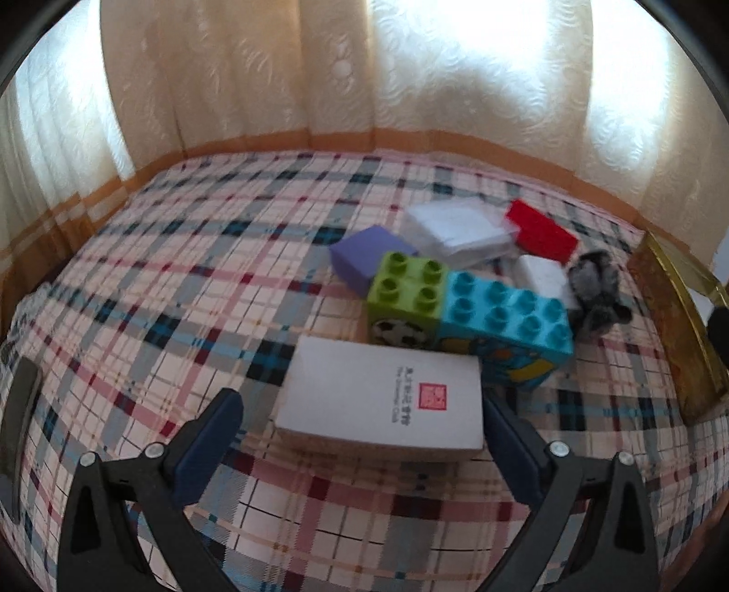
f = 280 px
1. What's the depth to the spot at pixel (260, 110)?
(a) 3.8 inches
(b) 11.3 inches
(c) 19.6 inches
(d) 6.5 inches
(b) 11.3 inches
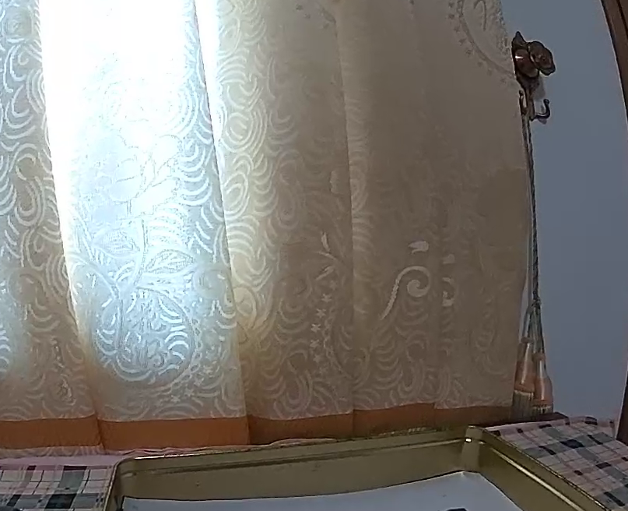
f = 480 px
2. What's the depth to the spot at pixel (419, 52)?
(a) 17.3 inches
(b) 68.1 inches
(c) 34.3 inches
(a) 17.3 inches
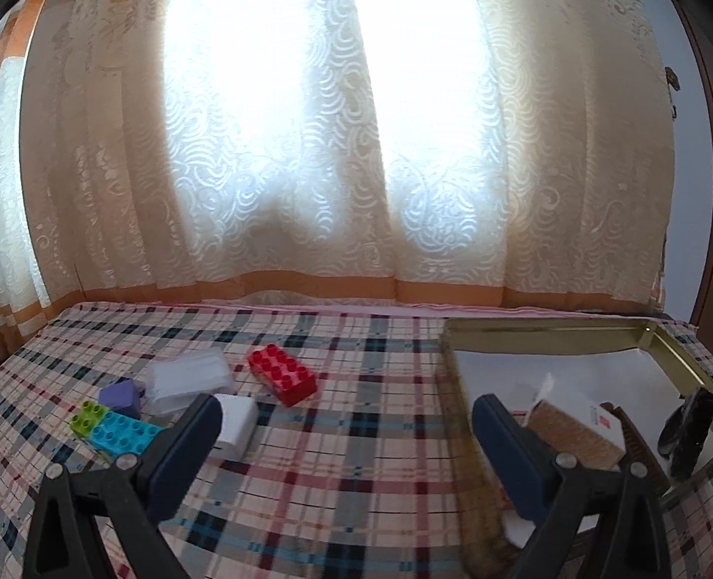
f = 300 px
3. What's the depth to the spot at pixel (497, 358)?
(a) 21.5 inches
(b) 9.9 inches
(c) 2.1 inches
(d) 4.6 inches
(b) 9.9 inches
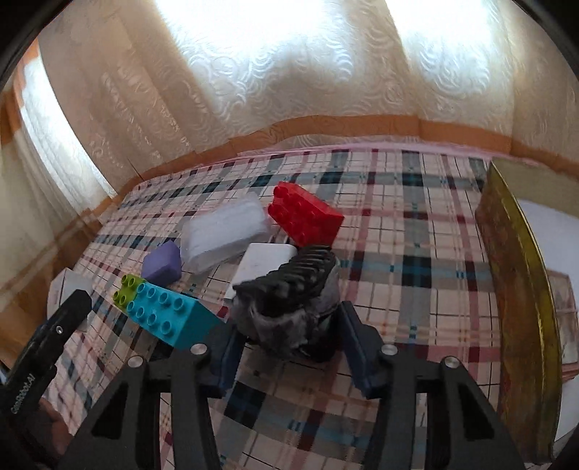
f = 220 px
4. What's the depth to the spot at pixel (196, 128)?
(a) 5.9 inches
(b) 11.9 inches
(b) 11.9 inches
